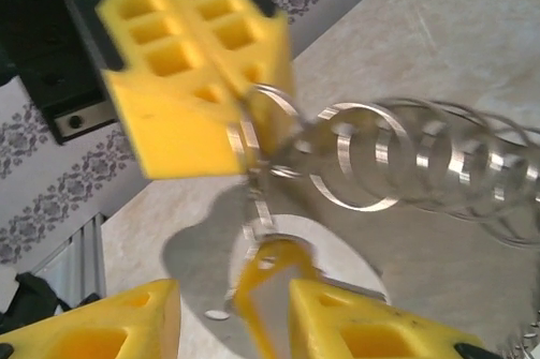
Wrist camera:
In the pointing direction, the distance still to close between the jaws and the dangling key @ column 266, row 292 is 5 mm.
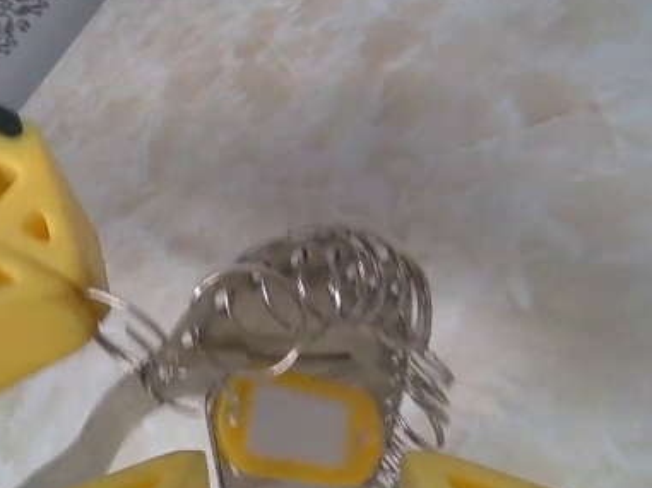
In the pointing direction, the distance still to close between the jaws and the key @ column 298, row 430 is 32 mm.
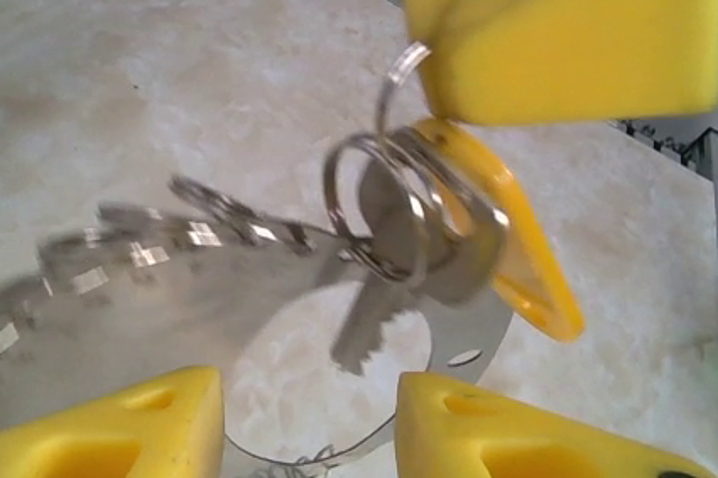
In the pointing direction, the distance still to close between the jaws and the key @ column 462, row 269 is 12 mm.
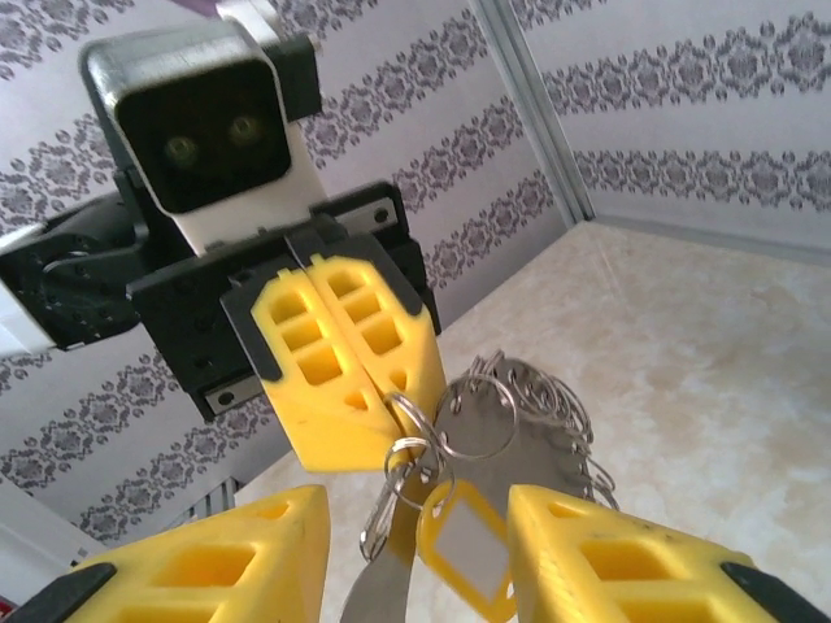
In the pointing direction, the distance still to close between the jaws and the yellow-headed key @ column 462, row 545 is 19 mm.
